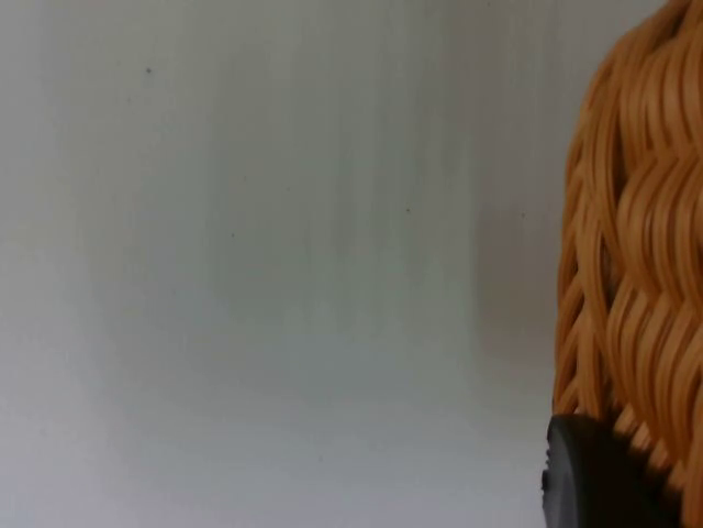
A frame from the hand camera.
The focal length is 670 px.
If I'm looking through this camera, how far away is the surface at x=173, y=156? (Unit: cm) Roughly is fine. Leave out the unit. 19
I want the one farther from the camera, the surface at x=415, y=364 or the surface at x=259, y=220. surface at x=415, y=364
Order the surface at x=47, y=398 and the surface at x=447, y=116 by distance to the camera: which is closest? surface at x=47, y=398
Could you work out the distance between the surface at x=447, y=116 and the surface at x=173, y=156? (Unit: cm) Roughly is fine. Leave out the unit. 9
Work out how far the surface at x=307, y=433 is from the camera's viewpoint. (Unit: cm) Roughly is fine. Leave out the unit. 23
